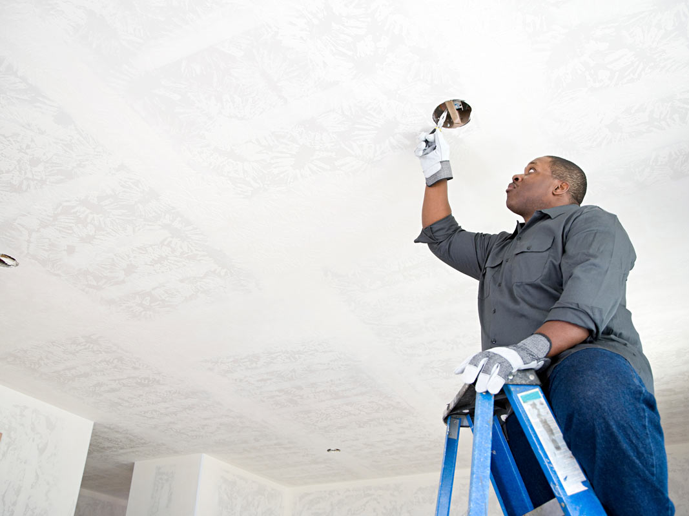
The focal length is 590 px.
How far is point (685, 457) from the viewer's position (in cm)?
532

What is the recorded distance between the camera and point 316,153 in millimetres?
2346

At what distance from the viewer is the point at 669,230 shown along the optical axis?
2.72m

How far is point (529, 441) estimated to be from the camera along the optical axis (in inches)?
49.7

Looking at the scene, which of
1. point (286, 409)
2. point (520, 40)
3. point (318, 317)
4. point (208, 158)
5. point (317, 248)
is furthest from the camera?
point (286, 409)

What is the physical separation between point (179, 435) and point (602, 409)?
15.8ft

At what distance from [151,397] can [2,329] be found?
1.30 metres

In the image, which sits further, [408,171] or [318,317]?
[318,317]

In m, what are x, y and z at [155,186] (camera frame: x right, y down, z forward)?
(-0.82, -0.31, 2.55)

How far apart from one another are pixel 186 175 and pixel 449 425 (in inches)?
60.2

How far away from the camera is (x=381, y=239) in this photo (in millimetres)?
2804

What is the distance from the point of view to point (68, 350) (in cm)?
392

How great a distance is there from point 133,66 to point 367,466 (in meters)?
4.95

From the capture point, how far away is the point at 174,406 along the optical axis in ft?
15.7

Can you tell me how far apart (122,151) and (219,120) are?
46 centimetres

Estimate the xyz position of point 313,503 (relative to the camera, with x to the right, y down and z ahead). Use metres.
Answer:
(-0.35, 2.76, 6.59)

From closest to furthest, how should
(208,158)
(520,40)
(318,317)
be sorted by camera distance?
(520,40), (208,158), (318,317)

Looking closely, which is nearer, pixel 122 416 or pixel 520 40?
pixel 520 40

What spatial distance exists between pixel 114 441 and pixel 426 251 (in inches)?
165

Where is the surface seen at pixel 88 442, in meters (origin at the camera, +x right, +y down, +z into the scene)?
(-2.24, 1.61, 5.15)

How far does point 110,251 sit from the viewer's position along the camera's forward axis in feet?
9.64

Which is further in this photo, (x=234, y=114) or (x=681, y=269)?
(x=681, y=269)

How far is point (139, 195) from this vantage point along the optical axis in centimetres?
260
